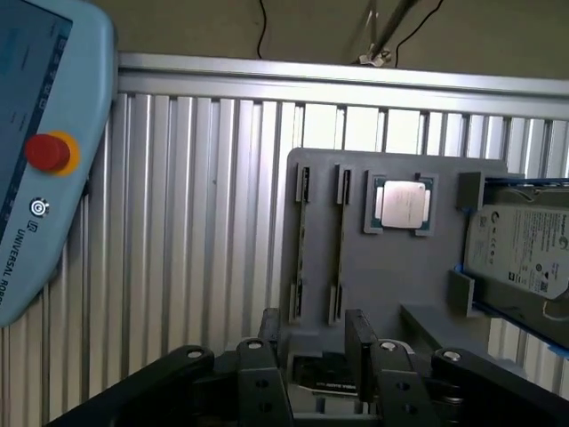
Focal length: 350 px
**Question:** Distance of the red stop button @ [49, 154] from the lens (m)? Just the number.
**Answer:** 0.270

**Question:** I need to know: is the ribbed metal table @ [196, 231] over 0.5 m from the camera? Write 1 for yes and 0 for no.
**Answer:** 0

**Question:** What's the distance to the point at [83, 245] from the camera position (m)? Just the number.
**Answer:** 0.340

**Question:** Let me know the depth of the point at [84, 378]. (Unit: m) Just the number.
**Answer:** 0.349

